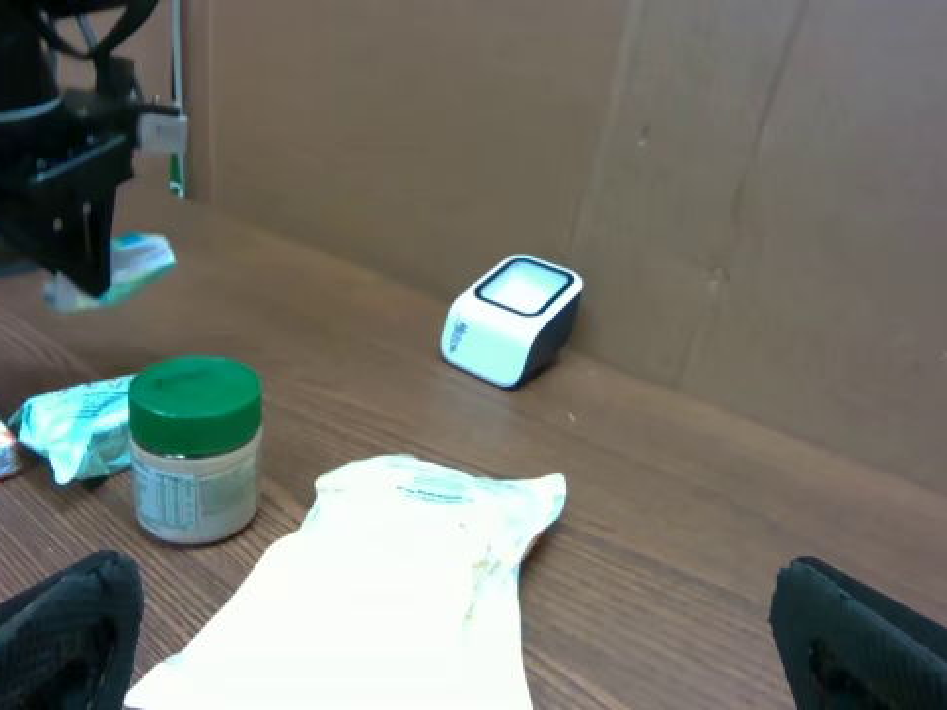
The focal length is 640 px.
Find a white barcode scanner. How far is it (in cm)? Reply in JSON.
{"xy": [509, 316], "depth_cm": 57.0}
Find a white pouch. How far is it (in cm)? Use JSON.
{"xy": [369, 618], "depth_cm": 29.1}
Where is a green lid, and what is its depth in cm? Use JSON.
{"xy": [194, 395], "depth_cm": 32.8}
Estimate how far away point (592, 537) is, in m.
0.41
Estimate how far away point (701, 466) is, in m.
0.51
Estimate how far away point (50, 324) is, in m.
0.55
